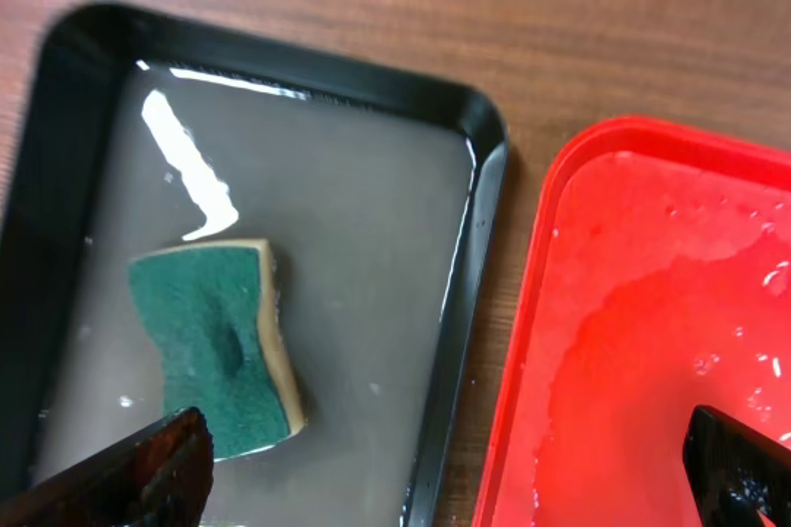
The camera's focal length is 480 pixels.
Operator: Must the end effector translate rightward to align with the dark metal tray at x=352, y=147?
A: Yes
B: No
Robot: B
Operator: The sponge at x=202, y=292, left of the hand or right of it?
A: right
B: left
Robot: B
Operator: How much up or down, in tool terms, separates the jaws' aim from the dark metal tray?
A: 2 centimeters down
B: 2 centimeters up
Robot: B
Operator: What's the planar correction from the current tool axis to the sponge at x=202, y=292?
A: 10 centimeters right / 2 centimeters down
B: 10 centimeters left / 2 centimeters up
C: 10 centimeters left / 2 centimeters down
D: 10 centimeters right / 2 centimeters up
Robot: C
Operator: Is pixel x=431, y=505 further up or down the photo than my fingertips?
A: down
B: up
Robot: A
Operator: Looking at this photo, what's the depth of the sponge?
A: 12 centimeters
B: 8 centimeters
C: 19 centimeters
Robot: C
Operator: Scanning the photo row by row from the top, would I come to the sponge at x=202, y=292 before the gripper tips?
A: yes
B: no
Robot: A
